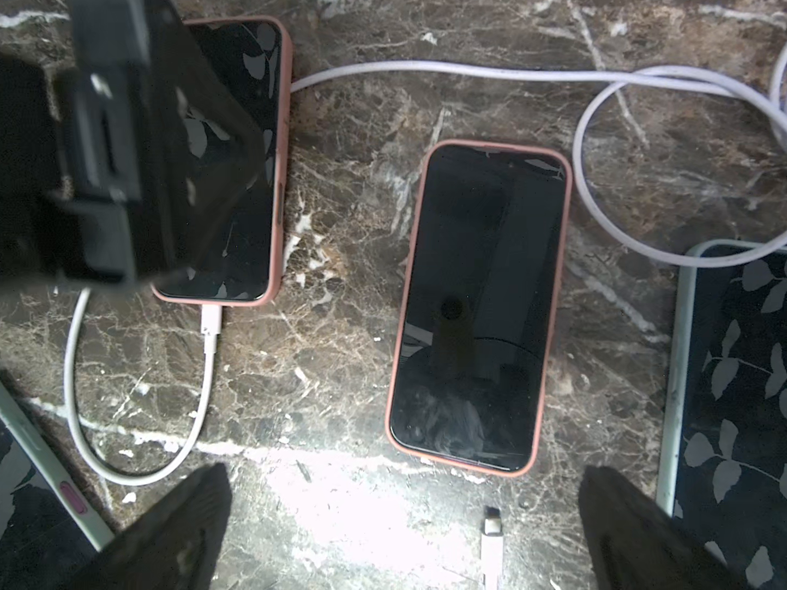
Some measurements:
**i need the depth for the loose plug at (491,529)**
18.0 cm.

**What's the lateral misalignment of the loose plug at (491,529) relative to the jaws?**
Right by 4.5 cm.

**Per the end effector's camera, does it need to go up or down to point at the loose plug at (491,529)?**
Down.

